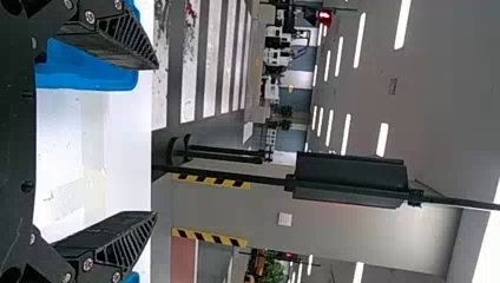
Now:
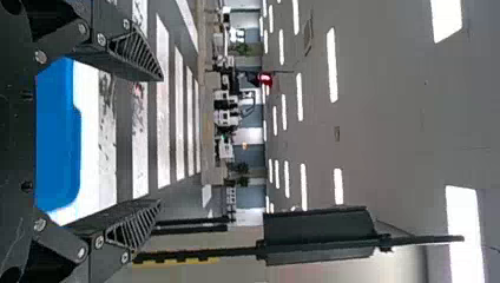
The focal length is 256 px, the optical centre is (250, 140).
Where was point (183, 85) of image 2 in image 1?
[235, 17]
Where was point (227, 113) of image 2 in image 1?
[277, 52]
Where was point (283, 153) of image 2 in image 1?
[330, 101]
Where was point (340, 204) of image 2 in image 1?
[378, 156]
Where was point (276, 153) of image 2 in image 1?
[323, 101]
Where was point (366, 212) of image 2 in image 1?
[403, 167]
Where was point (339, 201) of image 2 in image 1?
[378, 154]
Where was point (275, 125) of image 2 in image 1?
[326, 71]
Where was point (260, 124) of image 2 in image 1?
[310, 68]
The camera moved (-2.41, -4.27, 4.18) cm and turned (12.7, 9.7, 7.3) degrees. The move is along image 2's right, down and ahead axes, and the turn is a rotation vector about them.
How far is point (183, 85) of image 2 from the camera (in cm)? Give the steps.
In image 1: (235, 17)
Lens distortion: small
With the camera's turn undone = (235, 17) rotated by (-12.7, -9.7, -7.3) degrees = (182, 84)
Parallax in x = 182 − 183 = -1 px, too small to triangulate
Depth ≈ 438.3 cm
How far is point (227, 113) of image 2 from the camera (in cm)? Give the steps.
In image 1: (277, 52)
Lens distortion: small
With the camera's turn undone = (277, 52) rotated by (-12.7, -9.7, -7.3) degrees = (226, 112)
Parallax in x = 226 − 227 = -1 px, too small to triangulate
Depth ≈ 804.9 cm
